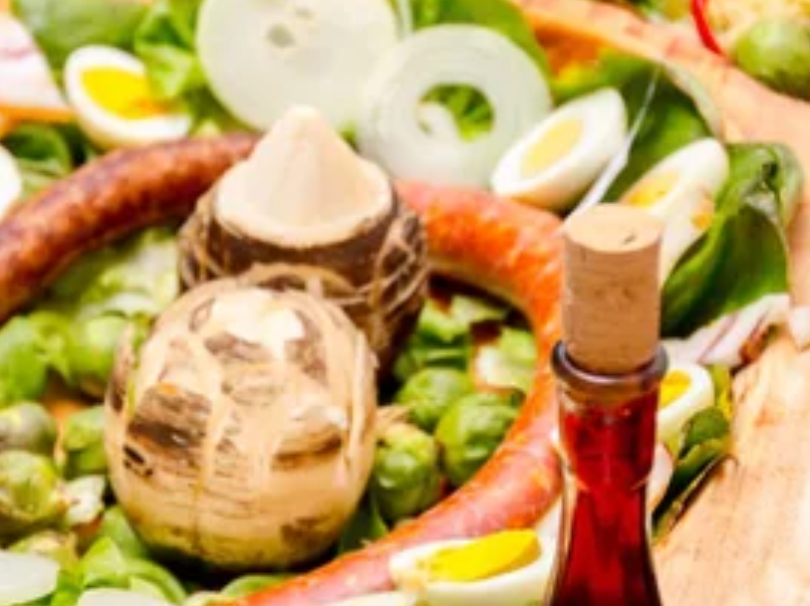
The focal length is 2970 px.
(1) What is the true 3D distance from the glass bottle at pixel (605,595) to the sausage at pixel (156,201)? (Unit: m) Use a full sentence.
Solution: The segment joining the glass bottle at pixel (605,595) and the sausage at pixel (156,201) has a length of 0.40 metres.
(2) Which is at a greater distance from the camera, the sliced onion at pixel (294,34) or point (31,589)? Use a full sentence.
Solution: From the camera's viewpoint, the farther of the sliced onion at pixel (294,34) and point (31,589) is the sliced onion at pixel (294,34).
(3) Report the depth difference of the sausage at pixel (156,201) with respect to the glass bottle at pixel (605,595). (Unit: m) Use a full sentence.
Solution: Along the optical axis, the sausage at pixel (156,201) is offset behind the glass bottle at pixel (605,595) by 0.35 metres.
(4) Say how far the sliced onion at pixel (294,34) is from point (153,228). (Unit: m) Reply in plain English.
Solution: Straight-line distance, the sliced onion at pixel (294,34) to point (153,228): 0.10 metres.
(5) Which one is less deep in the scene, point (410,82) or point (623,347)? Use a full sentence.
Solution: Between point (623,347) and point (410,82), the nearer to the camera turns out to be point (623,347).
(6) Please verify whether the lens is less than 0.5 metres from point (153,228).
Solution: No
